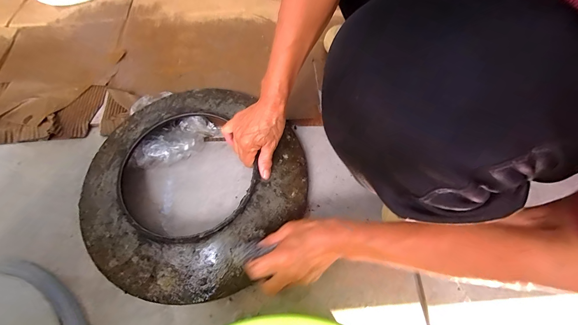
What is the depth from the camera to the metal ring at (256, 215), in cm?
44.9
